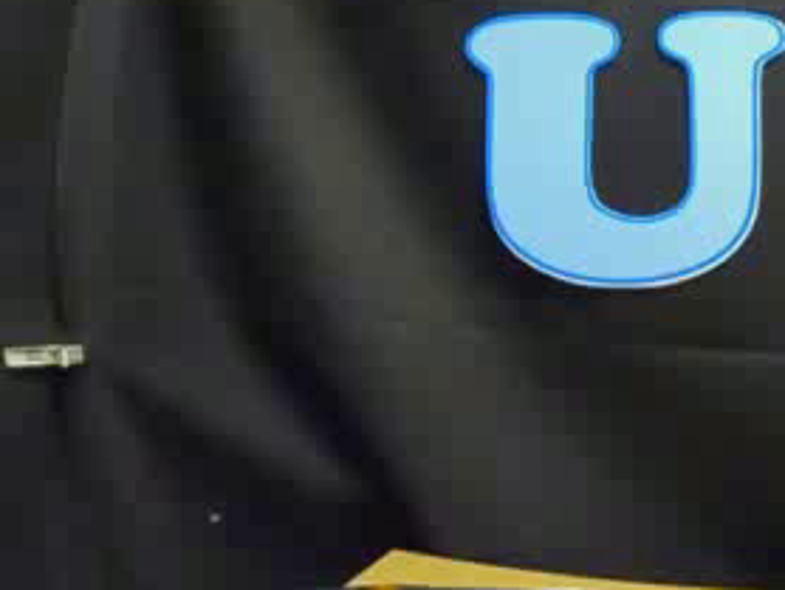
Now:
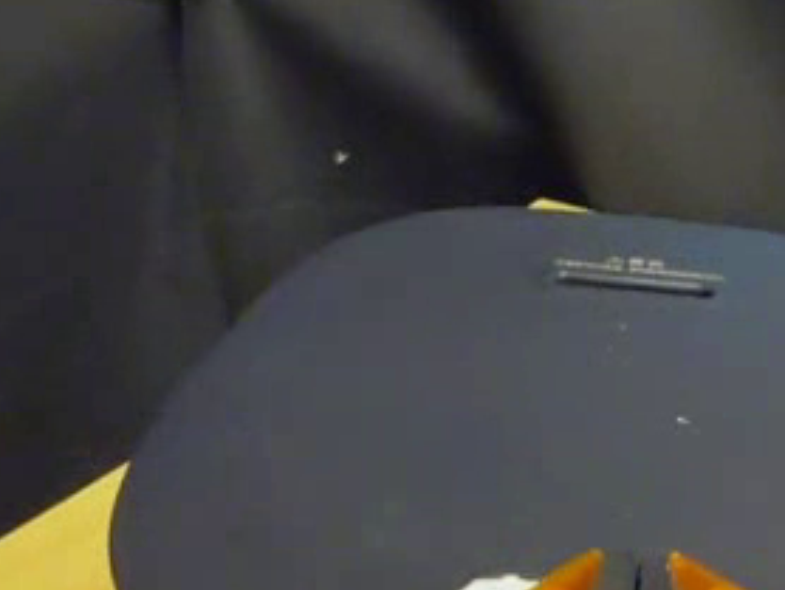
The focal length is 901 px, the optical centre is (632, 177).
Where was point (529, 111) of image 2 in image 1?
[373, 477]
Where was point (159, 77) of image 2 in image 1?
[51, 454]
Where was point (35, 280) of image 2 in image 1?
out of view
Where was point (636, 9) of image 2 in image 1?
[452, 388]
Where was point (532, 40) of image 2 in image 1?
[368, 417]
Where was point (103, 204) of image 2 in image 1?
[12, 553]
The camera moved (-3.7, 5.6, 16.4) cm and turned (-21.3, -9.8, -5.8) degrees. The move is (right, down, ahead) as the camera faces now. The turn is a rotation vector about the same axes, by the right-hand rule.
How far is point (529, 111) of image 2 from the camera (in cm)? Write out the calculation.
Same point in image 1: (373, 477)
Lens distortion: too large to triangulate
Depth ≈ 85.7 cm
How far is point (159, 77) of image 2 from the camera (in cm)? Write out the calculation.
Same point in image 1: (51, 454)
Lens distortion: too large to triangulate
Depth ≈ 84.3 cm
